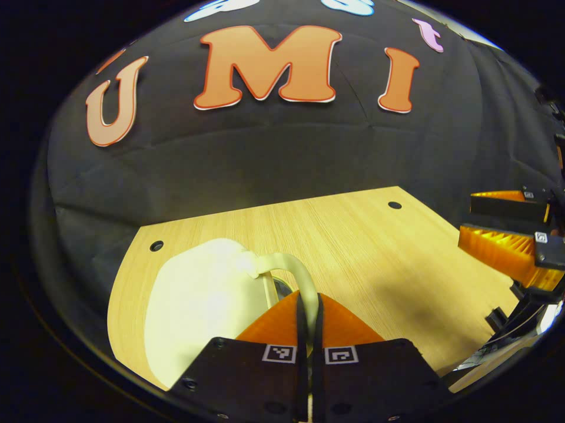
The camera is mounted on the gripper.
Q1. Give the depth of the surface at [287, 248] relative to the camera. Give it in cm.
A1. The depth is 56.1cm.

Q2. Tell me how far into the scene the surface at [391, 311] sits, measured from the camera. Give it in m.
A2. Around 0.321m.

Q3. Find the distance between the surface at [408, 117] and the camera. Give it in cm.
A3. I'd estimate 49.3cm.

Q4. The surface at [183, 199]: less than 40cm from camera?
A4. no

